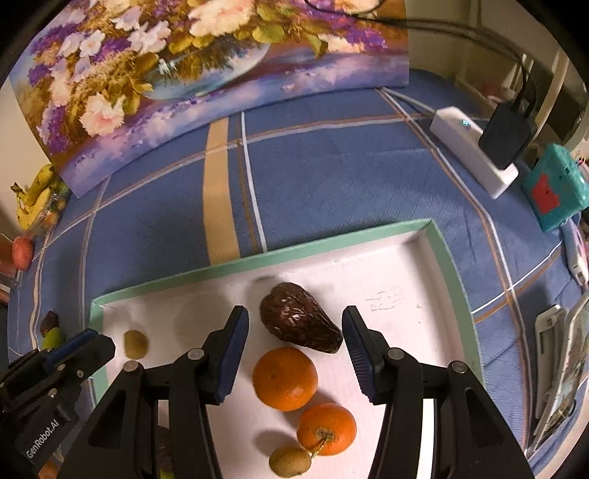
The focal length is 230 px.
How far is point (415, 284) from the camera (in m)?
0.143
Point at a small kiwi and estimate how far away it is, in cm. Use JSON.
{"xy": [135, 343], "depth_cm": 13.8}
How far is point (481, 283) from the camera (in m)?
0.133
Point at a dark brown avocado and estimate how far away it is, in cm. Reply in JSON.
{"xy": [300, 322], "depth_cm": 12.0}
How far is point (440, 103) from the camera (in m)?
0.223
